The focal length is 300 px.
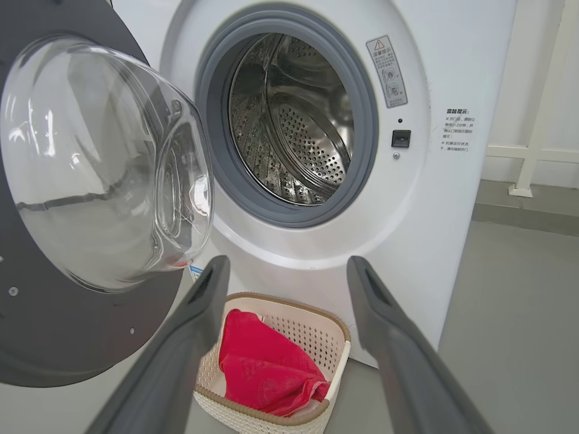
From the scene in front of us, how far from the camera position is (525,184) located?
3.603 feet

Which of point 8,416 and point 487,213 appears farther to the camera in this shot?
point 487,213

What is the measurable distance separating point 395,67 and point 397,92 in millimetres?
27

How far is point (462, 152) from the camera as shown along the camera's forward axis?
1.148 feet

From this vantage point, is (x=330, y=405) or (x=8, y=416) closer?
(x=330, y=405)

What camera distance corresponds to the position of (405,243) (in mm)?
426

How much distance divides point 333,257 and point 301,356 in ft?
0.628

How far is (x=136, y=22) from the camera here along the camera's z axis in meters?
0.508

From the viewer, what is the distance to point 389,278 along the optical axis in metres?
0.461

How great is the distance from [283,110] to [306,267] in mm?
496

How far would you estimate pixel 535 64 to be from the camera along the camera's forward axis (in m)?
1.001

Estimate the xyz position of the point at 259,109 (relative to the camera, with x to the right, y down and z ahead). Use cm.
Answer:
(-8.6, -29.5, 83.7)

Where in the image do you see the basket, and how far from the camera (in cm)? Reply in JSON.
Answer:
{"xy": [336, 337], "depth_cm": 54.7}

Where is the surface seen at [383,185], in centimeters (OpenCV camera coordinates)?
(13.3, -4.3, 43.0)

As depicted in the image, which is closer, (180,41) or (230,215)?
(180,41)

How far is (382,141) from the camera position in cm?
40.8

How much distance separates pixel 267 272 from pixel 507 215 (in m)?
0.938

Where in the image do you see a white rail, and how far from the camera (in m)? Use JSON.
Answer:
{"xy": [532, 150], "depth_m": 1.051}

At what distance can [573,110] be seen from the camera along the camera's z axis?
3.295 feet
